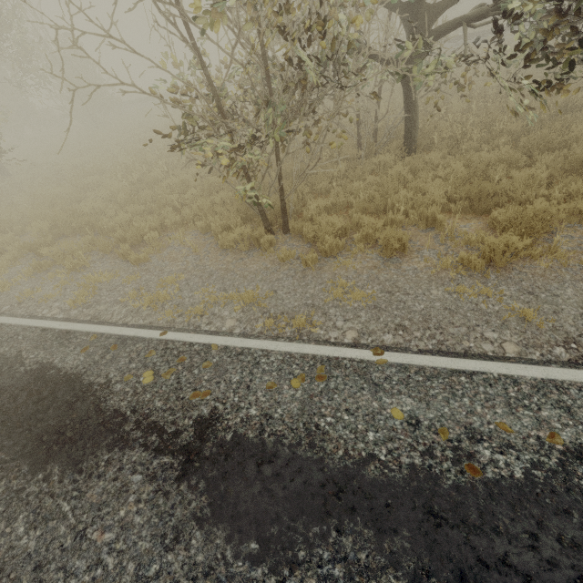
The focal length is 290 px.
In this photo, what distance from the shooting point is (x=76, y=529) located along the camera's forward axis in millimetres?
2842

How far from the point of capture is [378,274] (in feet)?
17.0

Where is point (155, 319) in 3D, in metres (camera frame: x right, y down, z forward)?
(-2.47, 0.50, 5.29)

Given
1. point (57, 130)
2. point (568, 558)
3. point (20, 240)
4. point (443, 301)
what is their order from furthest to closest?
point (57, 130), point (20, 240), point (443, 301), point (568, 558)

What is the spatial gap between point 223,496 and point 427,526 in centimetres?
185

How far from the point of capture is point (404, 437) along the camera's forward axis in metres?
2.99

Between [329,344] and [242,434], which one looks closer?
[242,434]

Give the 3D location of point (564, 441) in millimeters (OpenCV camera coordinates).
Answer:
(2568, 1411, 2744)

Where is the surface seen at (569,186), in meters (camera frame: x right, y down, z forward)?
(5.24, -1.98, 5.49)

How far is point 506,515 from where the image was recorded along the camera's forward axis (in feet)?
7.92

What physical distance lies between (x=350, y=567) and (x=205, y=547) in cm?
125

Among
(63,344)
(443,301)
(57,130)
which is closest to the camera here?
(443,301)

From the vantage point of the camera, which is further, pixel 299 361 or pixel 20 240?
pixel 20 240

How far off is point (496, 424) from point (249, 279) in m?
4.34

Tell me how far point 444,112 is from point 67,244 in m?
12.8

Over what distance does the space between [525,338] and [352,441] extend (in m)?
2.69

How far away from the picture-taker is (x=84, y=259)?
709 cm

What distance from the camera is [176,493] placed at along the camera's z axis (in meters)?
2.94

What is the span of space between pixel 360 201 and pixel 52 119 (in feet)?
100

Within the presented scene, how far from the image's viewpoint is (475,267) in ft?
15.8

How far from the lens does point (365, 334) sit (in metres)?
4.25

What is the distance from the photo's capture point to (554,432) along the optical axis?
2.79 meters

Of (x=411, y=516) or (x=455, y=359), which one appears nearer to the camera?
(x=411, y=516)
